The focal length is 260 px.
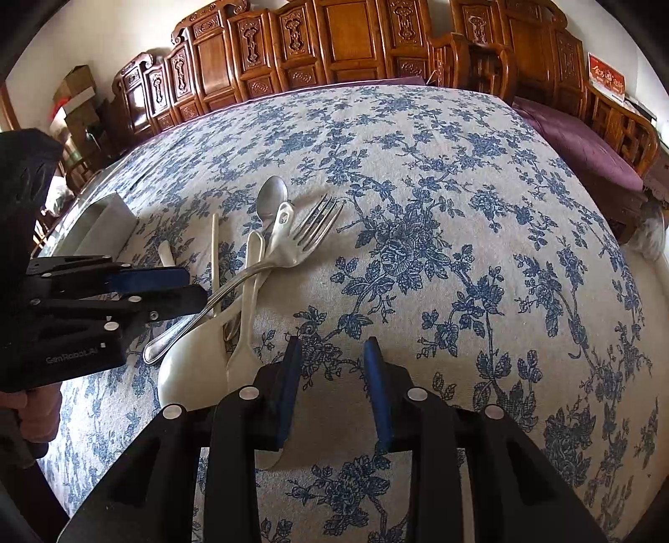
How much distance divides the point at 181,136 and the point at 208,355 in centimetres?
60.9

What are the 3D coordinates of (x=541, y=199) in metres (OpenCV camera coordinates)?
(0.191, -0.076, 0.170)

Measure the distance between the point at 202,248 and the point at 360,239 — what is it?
0.434ft

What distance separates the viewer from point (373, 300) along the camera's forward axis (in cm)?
14.5

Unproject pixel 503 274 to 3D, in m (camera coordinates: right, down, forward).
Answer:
(0.109, -0.005, 0.139)

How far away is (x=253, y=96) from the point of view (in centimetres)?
98.2

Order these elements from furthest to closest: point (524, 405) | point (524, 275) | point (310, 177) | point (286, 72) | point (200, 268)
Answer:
1. point (286, 72)
2. point (310, 177)
3. point (200, 268)
4. point (524, 275)
5. point (524, 405)

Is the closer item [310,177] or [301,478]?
[301,478]

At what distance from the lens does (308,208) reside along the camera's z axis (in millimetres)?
201

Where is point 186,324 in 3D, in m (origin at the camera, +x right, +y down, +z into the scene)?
(-0.099, 0.029, 0.153)

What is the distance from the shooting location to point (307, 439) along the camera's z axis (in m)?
0.108

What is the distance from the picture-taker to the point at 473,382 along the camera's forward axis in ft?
0.356

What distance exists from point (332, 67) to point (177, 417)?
124.0cm

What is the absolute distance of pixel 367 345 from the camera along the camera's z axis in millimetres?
115

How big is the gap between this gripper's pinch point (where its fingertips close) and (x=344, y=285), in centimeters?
4.3

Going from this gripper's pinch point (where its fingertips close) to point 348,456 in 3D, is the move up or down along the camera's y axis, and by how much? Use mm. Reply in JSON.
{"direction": "down", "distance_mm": 45}

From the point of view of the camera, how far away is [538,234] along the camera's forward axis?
0.150 meters

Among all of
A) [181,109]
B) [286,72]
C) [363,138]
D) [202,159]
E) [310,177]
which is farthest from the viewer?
[181,109]

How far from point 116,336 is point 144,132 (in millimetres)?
1911

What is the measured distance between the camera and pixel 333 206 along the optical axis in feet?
0.648

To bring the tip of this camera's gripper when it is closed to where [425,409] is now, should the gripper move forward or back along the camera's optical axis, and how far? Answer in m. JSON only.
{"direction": "back", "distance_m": 0.061}

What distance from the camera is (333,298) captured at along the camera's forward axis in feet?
0.491

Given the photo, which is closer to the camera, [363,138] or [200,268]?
[200,268]

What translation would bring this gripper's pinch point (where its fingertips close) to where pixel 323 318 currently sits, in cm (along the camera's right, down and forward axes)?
(-0.6, -1.6, 1.5)

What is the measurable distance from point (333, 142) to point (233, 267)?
0.189m

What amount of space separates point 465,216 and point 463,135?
15.9 cm

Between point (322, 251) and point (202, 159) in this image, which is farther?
point (202, 159)
